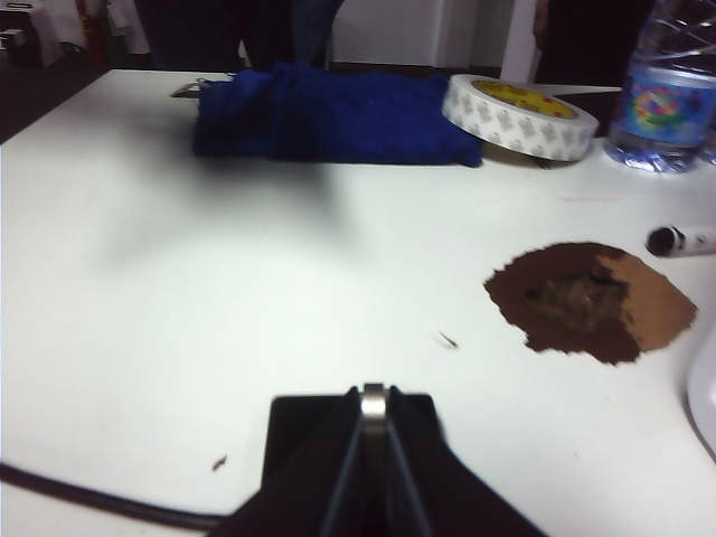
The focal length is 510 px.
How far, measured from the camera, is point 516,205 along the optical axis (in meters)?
0.309

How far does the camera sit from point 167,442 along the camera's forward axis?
16.0 centimetres

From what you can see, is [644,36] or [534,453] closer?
[534,453]

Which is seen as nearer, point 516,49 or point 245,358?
point 245,358

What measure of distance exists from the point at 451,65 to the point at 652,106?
3243 millimetres

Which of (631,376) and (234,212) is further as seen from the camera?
(234,212)

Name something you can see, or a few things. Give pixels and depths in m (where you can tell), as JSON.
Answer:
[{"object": "silver USB flash drive", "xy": [373, 394], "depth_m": 0.094}, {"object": "marker", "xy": [681, 238], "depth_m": 0.263}, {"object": "blue cloth", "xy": [336, 111], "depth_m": 0.375}, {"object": "tape roll", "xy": [521, 116], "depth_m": 0.336}, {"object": "box", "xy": [298, 432]}]

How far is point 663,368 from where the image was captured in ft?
0.676

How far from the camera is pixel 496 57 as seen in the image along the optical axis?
10.651ft

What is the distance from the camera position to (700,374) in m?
0.194

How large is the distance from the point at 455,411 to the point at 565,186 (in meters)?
0.216

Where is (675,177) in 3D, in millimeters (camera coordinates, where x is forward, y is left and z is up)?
(366, -223, 64)

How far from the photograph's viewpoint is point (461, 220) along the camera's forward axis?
0.946 feet

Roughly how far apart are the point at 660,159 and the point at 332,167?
23.2cm

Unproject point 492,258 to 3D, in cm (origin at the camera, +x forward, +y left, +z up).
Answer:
(25.9, -6.5, 0.4)

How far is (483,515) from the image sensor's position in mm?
57

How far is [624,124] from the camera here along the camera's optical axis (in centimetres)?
36.3

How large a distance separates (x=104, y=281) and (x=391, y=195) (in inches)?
6.41
